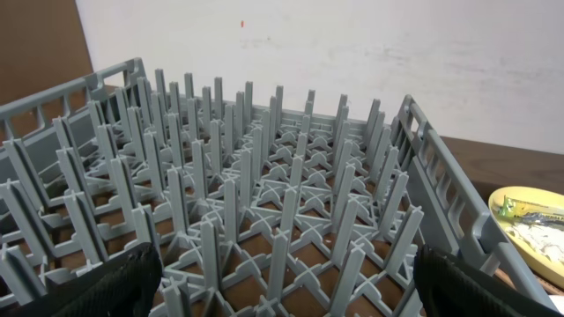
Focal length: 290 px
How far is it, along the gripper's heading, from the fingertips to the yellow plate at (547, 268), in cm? Approximately 14.9 cm
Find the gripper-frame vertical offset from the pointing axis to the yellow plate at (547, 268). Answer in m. 0.164 m down
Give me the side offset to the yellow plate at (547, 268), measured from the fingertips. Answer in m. 0.279 m right
